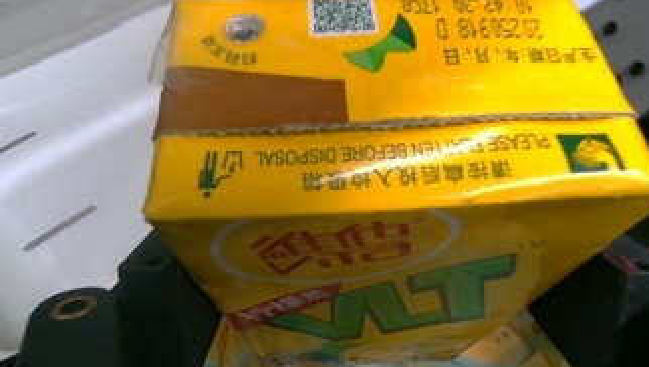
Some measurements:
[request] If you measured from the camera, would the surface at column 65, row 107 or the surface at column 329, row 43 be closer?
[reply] the surface at column 329, row 43
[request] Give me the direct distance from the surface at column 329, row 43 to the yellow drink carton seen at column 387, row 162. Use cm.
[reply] about 2.1 centimeters
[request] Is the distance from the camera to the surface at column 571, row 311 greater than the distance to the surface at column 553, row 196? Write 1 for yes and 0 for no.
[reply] 1
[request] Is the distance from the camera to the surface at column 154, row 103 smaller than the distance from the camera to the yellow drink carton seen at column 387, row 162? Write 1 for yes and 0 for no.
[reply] 0
